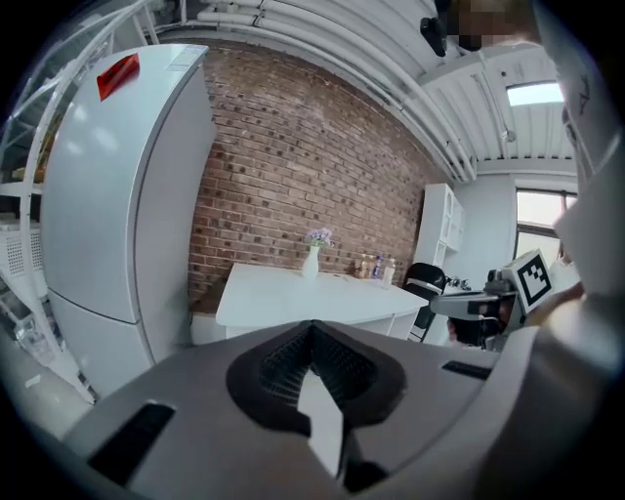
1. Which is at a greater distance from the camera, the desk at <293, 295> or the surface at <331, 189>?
The surface at <331, 189> sits farther back.
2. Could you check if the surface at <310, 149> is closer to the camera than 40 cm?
no
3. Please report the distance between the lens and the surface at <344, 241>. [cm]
About 116.0 cm.
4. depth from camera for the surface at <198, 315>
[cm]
Somewhere near 78.9 cm.
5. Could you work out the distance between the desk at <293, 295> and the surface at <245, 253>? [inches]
Estimated: 18.3 in.
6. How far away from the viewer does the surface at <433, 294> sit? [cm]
Maybe 117.9 cm.
